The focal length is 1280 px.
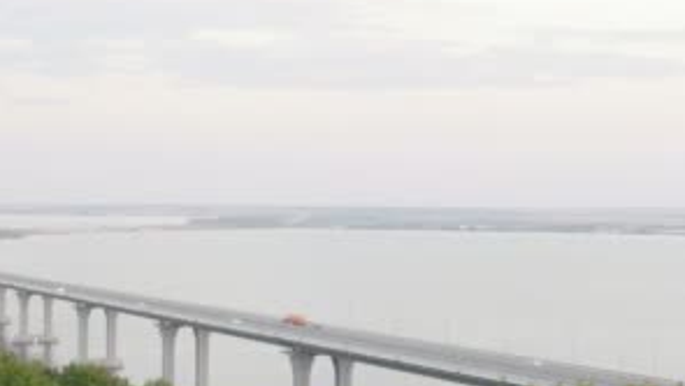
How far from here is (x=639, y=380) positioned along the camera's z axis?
2420 inches

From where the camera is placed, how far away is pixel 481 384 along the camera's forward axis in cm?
6456

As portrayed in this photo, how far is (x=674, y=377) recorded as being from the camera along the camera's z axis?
81638 millimetres

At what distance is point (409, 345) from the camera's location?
255 ft

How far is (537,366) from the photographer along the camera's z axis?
6964 centimetres

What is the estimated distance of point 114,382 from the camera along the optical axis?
57.9 metres
